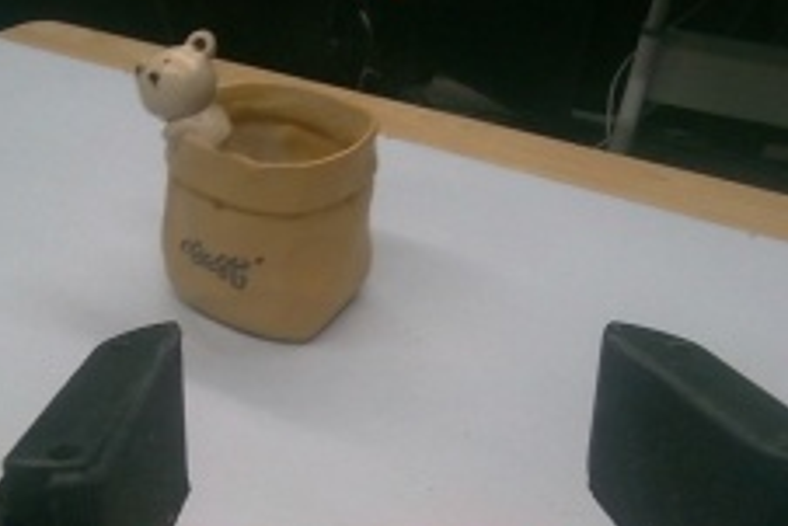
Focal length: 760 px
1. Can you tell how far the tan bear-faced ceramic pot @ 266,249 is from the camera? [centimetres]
around 26.7 cm
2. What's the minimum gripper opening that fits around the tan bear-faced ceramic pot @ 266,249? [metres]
around 0.076 m
